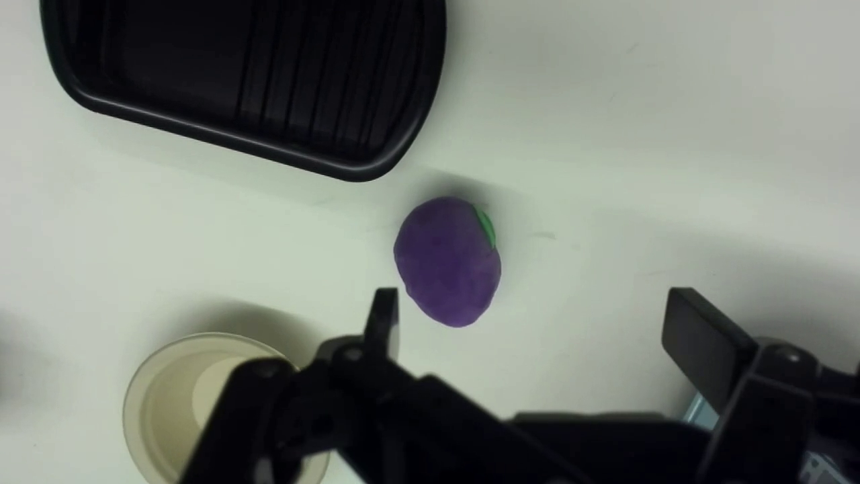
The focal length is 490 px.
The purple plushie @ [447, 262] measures 65 millimeters across.
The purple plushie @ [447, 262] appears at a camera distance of 299 millimeters.
